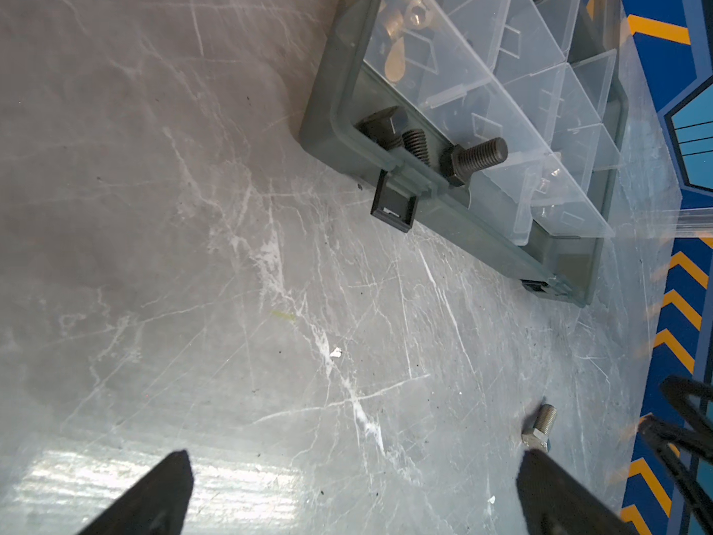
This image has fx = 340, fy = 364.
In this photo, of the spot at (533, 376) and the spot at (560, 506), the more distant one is the spot at (533, 376).
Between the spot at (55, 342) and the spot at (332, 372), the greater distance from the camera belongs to the spot at (332, 372).
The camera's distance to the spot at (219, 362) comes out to 16.6 cm.
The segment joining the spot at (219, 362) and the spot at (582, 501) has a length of 14.9 cm.
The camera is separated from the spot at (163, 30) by 14.6 cm.
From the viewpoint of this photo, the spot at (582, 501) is 7.4 cm away.
